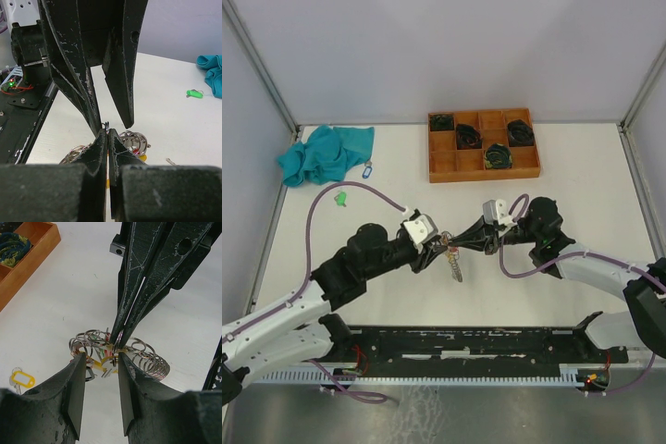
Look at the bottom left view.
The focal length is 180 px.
Note to self: check how much farther the surface at (94,300) is from the camera than the surface at (156,420). (Unit: centimeters)
36.1
what depth is the yellow-tagged key @ (23,378) at
(Unit: centimeters)
33.6
Does the gap between the lens and the surface at (195,303) exceed 80cm? True or false?
False.
What depth does the camera see the surface at (101,304) at (centimeters)?
40.3
What is the depth value of the surface at (211,320) (centimeters)?
38.0
Distance from camera to the surface at (94,239) minus distance to the surface at (67,412): what is it (centimeters)?
43.3
Using depth, how far is the yellow-tagged key @ (23,378) from the surface at (94,239) (centimeters)?
40.1
